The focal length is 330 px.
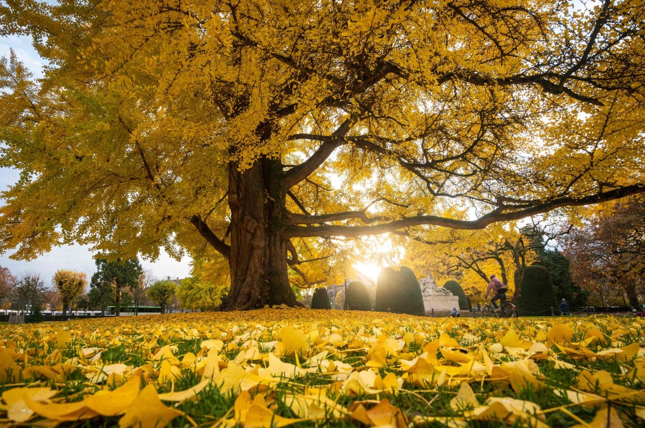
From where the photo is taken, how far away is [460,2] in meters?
4.24

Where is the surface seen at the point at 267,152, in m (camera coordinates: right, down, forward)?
(-1.05, -1.14, 6.28)

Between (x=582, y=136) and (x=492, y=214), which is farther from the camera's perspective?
(x=492, y=214)

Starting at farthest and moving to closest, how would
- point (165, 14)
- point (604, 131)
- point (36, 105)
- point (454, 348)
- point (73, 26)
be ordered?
point (36, 105), point (73, 26), point (604, 131), point (165, 14), point (454, 348)

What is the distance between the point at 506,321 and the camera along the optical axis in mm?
4941

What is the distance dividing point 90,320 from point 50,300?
53688mm

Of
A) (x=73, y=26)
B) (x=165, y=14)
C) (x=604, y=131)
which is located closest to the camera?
(x=165, y=14)

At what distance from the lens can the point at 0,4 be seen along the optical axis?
583 centimetres

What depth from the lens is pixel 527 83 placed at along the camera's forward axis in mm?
5362

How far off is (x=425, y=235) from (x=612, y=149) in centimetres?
449

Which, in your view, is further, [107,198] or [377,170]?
[377,170]

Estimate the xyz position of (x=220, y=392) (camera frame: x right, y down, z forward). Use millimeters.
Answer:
(-316, 555, 989)

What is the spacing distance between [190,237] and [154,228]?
1.89m

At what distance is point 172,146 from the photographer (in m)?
7.71

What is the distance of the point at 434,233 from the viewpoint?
876cm

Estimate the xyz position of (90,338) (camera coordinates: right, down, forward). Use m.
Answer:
(-1.86, 1.01, 2.60)

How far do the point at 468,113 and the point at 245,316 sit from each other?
5.33m

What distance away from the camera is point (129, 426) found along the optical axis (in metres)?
0.70

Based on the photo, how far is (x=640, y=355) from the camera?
1.25m

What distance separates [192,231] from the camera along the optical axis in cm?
981

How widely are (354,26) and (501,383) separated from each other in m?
3.52

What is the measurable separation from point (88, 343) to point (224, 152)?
562 cm

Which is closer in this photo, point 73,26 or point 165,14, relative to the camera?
point 165,14
